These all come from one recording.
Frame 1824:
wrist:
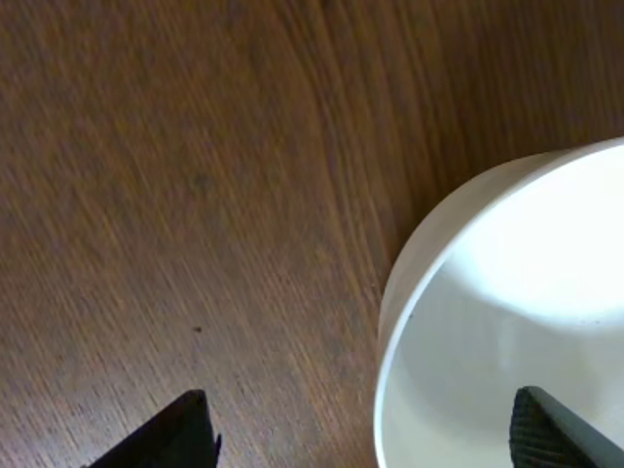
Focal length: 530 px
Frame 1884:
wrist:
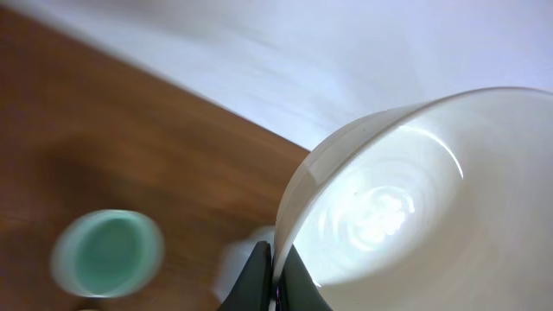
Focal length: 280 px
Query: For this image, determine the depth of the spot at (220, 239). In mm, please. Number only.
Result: 401
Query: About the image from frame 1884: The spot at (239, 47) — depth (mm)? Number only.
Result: 420
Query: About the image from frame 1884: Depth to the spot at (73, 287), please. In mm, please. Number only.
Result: 298
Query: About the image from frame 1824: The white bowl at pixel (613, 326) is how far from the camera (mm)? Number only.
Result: 162
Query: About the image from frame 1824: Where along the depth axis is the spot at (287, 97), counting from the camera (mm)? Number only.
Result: 139
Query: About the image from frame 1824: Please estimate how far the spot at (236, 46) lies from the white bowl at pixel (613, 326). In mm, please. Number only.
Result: 142
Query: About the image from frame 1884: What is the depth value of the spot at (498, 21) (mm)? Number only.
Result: 352
